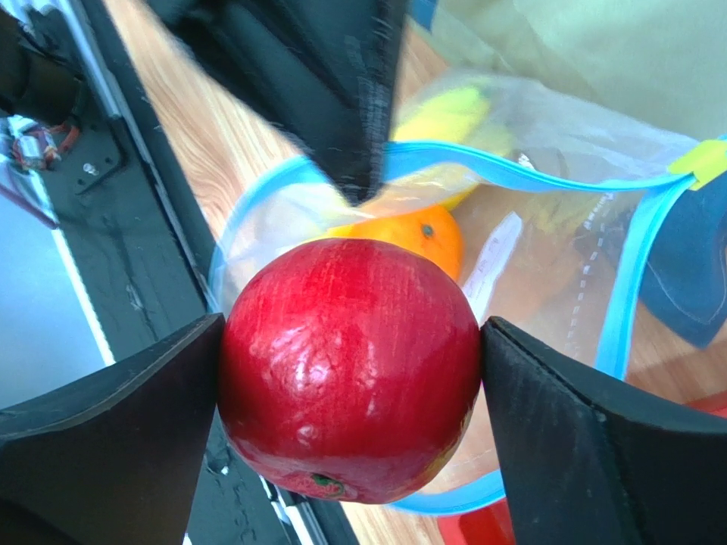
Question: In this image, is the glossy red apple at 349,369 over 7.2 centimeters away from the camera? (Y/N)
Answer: Y

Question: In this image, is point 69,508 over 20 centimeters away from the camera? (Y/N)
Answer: N

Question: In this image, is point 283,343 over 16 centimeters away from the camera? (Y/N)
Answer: N

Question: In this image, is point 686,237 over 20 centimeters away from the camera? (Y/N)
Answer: Y

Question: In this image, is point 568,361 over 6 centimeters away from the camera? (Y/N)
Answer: Y

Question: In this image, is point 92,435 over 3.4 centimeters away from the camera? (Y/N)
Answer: Y

